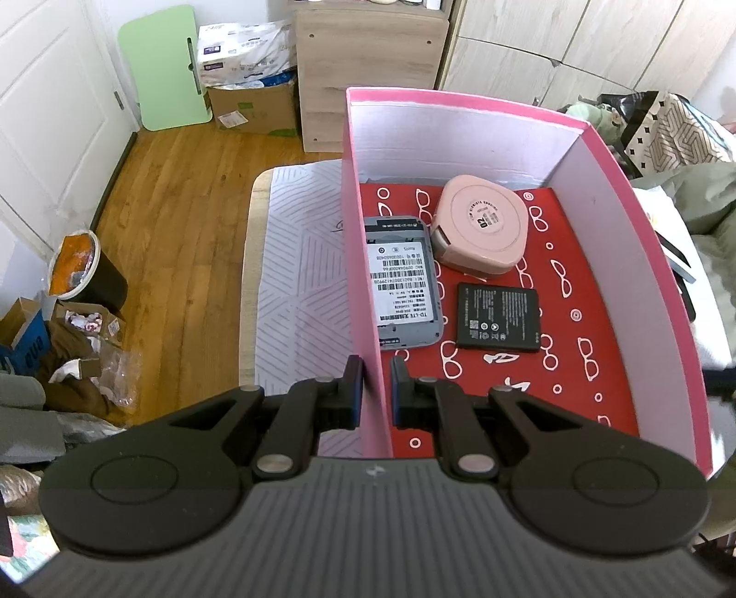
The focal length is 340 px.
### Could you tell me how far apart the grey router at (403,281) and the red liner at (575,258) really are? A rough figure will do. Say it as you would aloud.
sixteen centimetres

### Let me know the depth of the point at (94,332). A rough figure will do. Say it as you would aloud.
seventy-five centimetres

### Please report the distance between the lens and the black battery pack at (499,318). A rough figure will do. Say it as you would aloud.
twenty-four centimetres

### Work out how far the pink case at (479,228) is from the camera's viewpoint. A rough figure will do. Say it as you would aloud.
twenty-five centimetres

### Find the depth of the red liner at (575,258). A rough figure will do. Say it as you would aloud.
twenty-six centimetres

